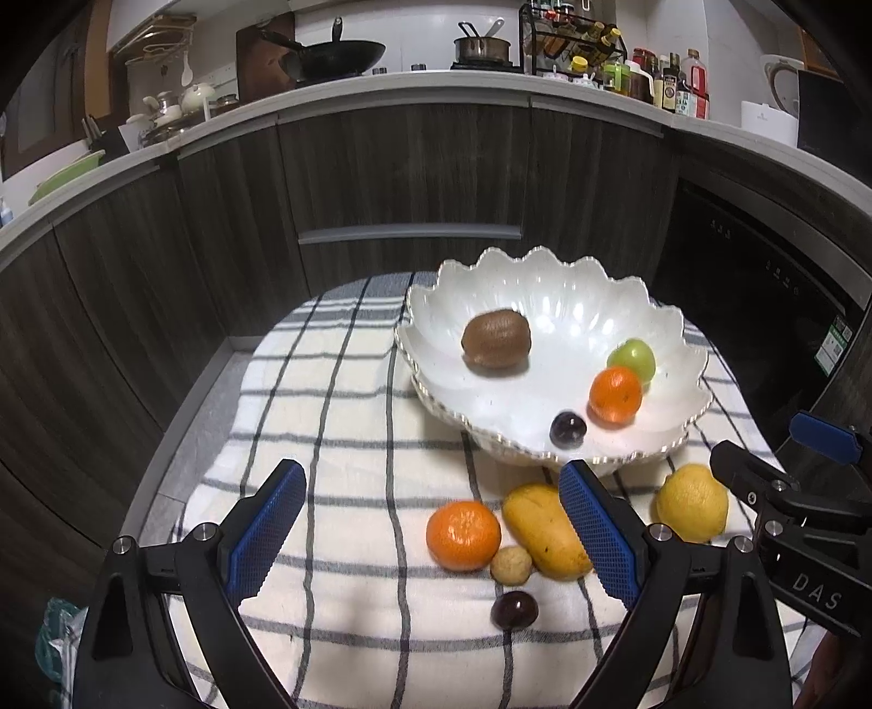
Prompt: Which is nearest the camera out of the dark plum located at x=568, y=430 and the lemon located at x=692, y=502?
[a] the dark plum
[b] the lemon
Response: [b] the lemon

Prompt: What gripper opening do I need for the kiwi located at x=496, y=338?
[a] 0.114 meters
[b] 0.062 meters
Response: [b] 0.062 meters

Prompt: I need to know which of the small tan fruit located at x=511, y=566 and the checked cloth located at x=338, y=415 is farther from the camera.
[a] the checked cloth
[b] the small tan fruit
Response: [a] the checked cloth

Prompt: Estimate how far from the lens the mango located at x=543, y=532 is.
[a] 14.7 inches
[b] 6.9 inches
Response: [b] 6.9 inches

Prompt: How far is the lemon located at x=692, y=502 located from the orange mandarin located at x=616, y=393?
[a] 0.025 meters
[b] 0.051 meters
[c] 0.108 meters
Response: [c] 0.108 meters

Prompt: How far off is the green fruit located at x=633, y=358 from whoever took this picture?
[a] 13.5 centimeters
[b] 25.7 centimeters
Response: [b] 25.7 centimeters

